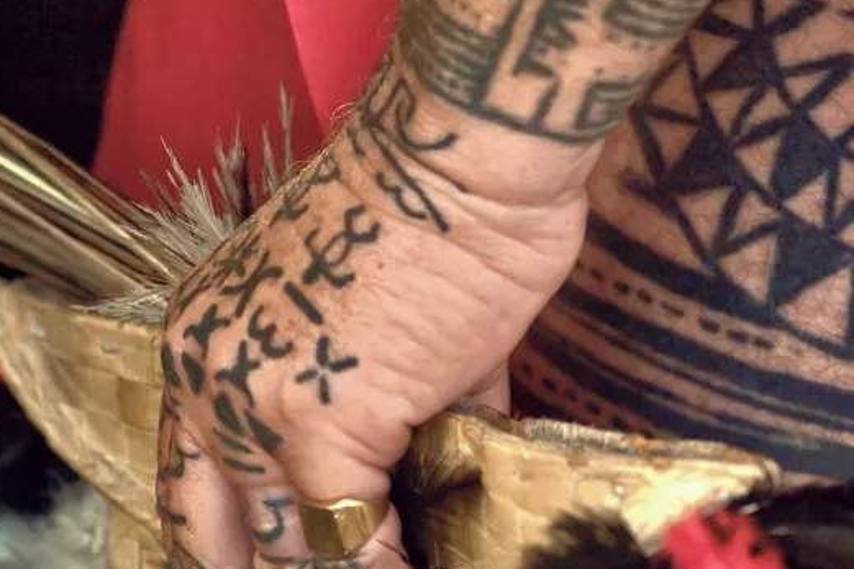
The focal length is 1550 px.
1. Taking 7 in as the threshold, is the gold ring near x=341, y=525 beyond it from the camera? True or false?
True.
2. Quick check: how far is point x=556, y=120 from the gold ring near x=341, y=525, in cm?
That's roughly 12 cm.
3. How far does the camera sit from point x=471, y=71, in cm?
It's roughly 34 cm from the lens.
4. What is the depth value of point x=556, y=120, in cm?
Roughly 34 cm from the viewpoint.
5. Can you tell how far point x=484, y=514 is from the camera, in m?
0.40 m from the camera.
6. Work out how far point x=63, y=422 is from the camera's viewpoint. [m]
Looks like 0.49 m.
